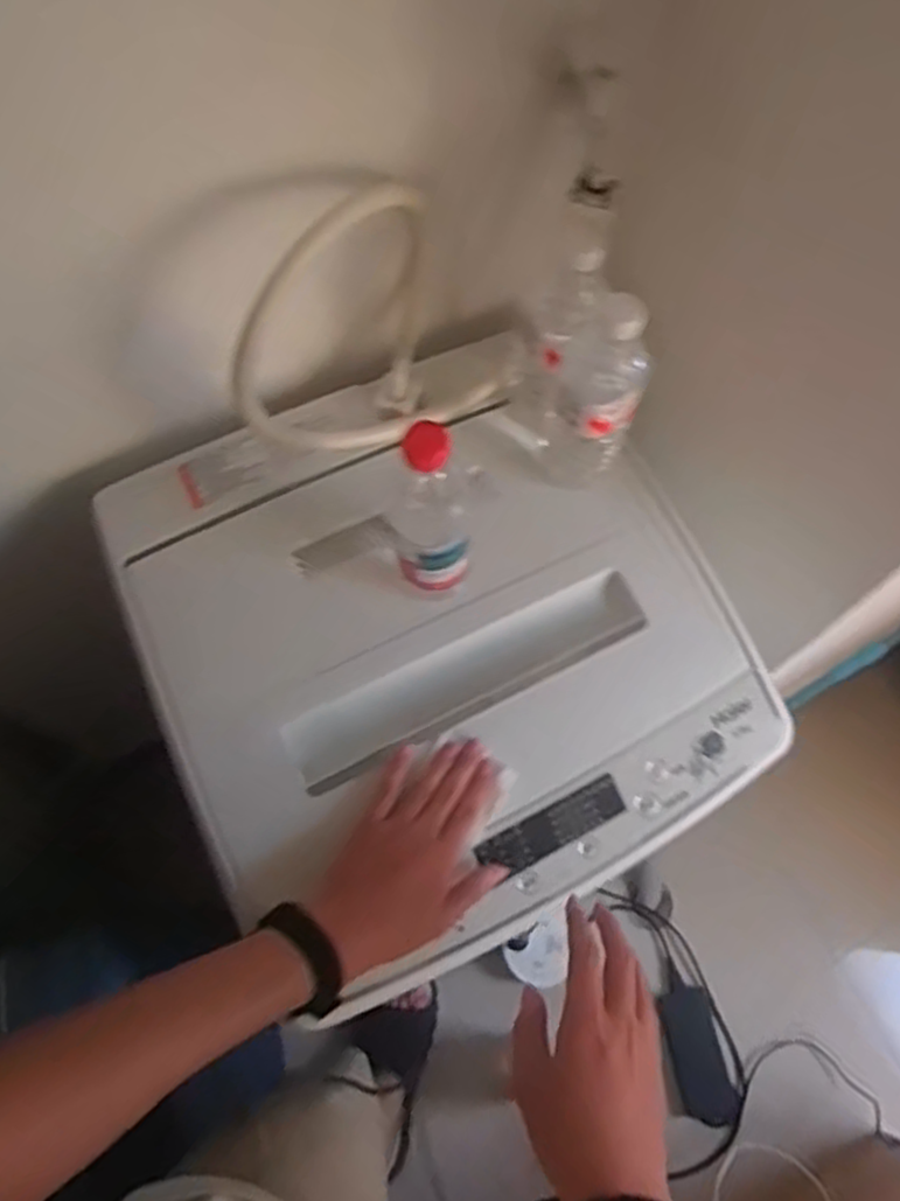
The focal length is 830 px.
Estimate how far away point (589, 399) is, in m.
0.661
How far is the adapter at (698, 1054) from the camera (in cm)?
133.3
